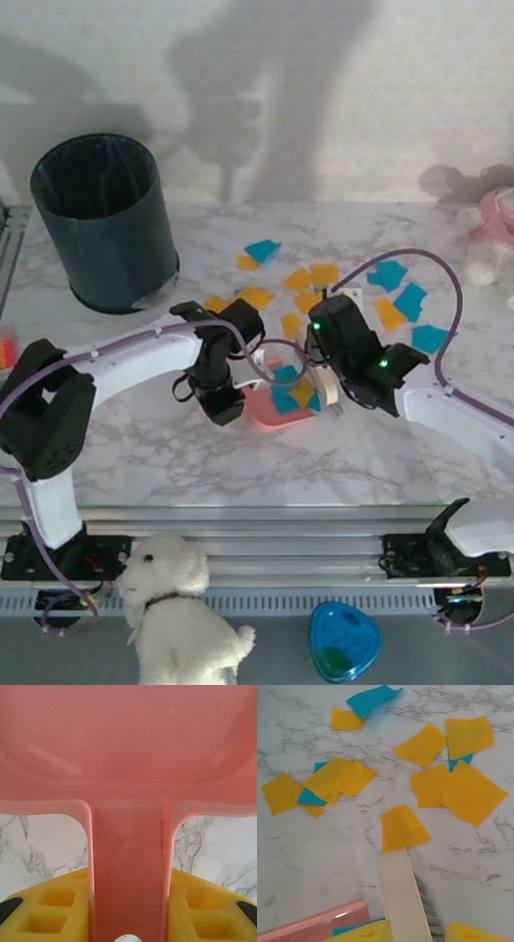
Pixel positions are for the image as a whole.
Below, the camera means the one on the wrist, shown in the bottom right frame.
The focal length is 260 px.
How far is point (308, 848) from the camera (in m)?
0.281
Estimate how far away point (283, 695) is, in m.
0.390
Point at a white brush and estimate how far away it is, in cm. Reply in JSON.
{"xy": [402, 892], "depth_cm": 15.2}
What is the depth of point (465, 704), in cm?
33.9
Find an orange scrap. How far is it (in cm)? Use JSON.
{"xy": [401, 828], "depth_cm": 27.8}
